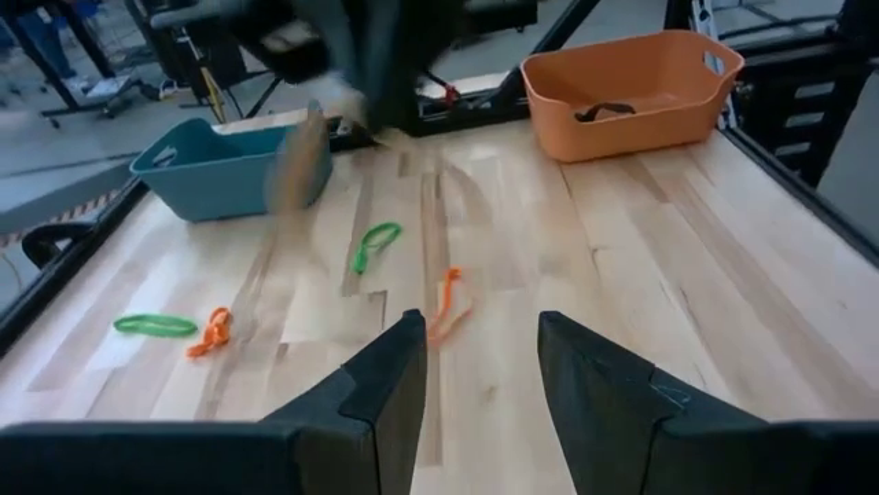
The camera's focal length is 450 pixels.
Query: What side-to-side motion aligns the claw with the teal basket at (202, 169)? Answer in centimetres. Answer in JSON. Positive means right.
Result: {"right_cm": -26.2}
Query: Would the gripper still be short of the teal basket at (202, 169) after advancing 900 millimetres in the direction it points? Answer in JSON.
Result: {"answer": false}
